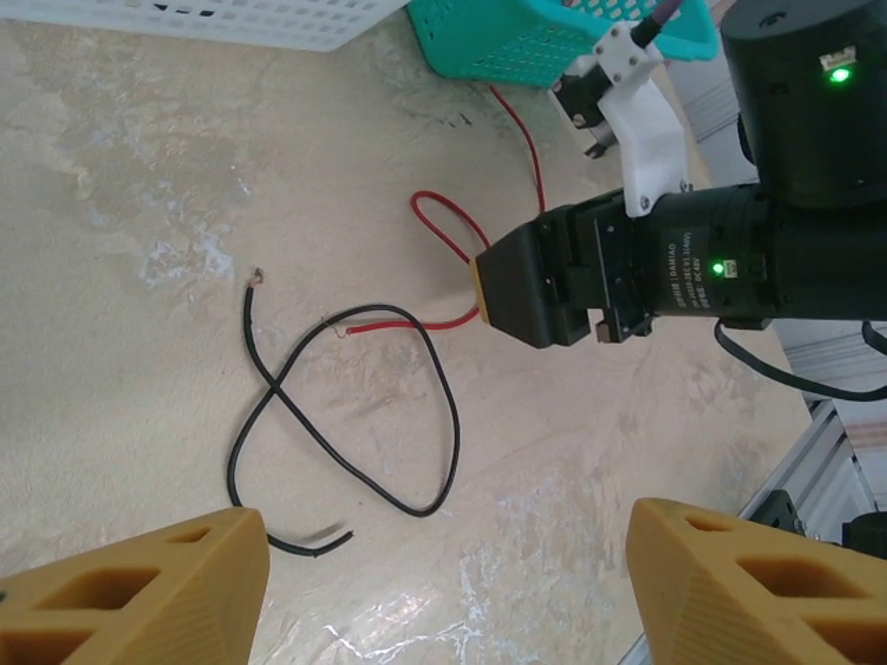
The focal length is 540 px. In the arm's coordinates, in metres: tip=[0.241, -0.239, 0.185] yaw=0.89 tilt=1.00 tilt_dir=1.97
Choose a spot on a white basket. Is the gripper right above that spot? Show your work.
White basket: at (291, 24)
Going straight down, the gripper lands at: (199, 533)
Gap right in the picture ≈ -0.007 m, after correcting for the viewing angle (in raw pixels, the point is right of the landing spot)
Gap up in the picture ≈ 0.242 m
Picture right, in the arm's axes = (cos(yaw), sin(yaw)) = (cos(0.89), sin(0.89)) = (0.629, 0.777)
Picture up, in the arm's axes = (-sin(yaw), cos(yaw)) = (-0.777, 0.629)
Move = gap right × picture right + gap up × picture up = -0.007 × (0.629, 0.777) + 0.242 × (-0.777, 0.629) = (-0.192, 0.147) m
Goal = tip + move = (0.241, -0.239) + (-0.192, 0.147) = (0.049, -0.092) m
Distance to move = √((-0.192)² + 0.147²) = 0.242 m
Lined up (within 0.02 m)? 0.242 ≥ 0.02, so no
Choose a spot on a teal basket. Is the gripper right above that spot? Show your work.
Teal basket: at (521, 42)
Going straight down, the gripper lands at: (199, 533)
Gap right in the picture ≈ 0.123 m
Gap up in the picture ≈ 0.285 m
Picture right, in the arm's axes = (cos(yaw), sin(yaw)) = (cos(0.89), sin(0.89)) = (0.629, 0.777)
Picture up, in the arm's axes = (-sin(yaw), cos(yaw)) = (-0.777, 0.629)
Move = gap right × picture right + gap up × picture up = 0.123 × (0.629, 0.777) + 0.285 × (-0.777, 0.629) = (-0.144, 0.275) m
Goal = tip + move = (0.241, -0.239) + (-0.144, 0.275) = (0.097, 0.036) m
Distance to move = √((-0.144)² + 0.275²) = 0.310 m
Lined up (within 0.02 m)? 0.310 ≥ 0.02, so no
